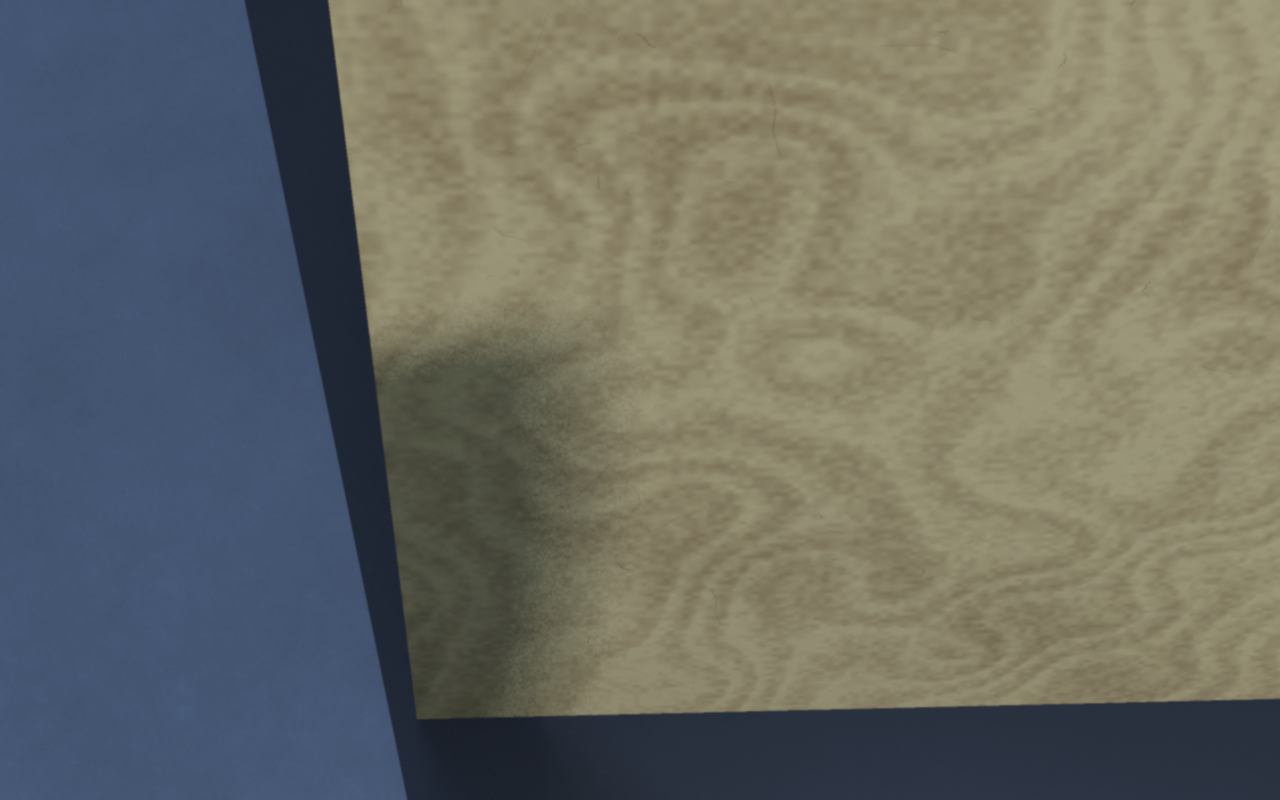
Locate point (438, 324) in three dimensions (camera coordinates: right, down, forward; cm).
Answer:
(-2.5, -1.0, 29.5)

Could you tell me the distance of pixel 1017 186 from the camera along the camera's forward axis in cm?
27.5

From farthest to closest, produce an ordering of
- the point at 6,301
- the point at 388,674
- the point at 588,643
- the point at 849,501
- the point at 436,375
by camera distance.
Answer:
the point at 6,301
the point at 388,674
the point at 588,643
the point at 849,501
the point at 436,375

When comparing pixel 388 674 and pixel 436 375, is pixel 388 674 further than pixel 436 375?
Yes

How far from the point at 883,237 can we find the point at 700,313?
0.026 meters

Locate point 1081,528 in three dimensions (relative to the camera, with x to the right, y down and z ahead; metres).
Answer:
(0.065, 0.019, 0.346)

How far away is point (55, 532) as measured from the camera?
41.1 centimetres

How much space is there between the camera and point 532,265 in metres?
0.285

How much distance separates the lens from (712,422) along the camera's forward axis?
1.041 ft

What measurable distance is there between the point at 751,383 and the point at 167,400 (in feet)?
0.507

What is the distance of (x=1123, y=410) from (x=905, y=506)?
0.037 m

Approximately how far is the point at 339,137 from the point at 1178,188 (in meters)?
0.222

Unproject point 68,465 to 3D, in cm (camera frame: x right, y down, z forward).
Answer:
(-10.2, 1.2, 41.8)

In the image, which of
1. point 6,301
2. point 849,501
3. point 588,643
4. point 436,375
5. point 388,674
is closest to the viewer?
point 436,375

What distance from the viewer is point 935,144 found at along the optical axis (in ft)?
0.880

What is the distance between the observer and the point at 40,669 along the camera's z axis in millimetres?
397

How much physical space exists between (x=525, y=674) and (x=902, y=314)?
11.3cm

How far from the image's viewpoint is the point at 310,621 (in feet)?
1.323

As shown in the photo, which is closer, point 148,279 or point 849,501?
point 849,501

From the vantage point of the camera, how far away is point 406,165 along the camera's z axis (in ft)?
0.878

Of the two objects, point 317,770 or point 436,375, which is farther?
point 317,770

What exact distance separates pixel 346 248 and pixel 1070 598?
15.9cm

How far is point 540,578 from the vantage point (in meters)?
0.353
